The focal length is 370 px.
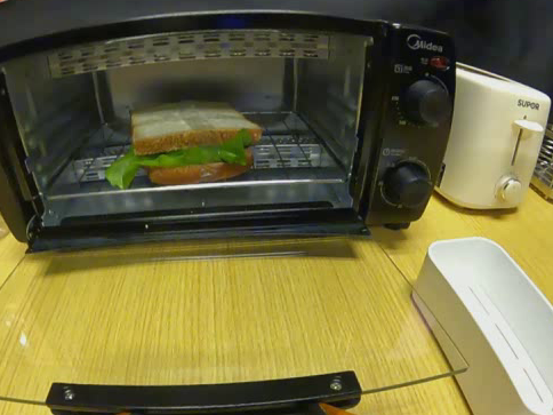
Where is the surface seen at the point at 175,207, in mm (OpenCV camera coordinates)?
(-78, -1, 275)

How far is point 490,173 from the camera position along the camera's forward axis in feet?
1.025

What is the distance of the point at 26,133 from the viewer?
0.744 ft

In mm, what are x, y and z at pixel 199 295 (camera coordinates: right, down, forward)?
(-53, 69, 241)

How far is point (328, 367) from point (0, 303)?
24.7cm

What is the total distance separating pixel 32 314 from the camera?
20.9cm

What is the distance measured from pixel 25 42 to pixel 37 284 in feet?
0.671

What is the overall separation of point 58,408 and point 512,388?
21.5 centimetres

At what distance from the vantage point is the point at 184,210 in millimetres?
265

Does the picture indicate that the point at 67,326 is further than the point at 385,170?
No

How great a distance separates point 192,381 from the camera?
0.584 feet

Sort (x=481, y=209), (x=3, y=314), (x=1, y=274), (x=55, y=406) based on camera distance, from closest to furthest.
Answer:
(x=55, y=406) < (x=3, y=314) < (x=1, y=274) < (x=481, y=209)

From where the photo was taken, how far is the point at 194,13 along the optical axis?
0.174m

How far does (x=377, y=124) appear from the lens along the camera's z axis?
23.1 cm

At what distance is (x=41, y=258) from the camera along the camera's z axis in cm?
26.4

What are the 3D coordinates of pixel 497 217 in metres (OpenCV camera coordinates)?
(0.241, 0.003, 0.346)

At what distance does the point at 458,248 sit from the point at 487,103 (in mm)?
152

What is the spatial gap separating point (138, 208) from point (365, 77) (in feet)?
0.660

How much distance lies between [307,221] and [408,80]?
0.134 meters

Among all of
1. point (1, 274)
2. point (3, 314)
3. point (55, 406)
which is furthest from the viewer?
point (1, 274)

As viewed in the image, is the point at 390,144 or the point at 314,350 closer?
the point at 314,350

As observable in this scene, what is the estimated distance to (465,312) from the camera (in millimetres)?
177
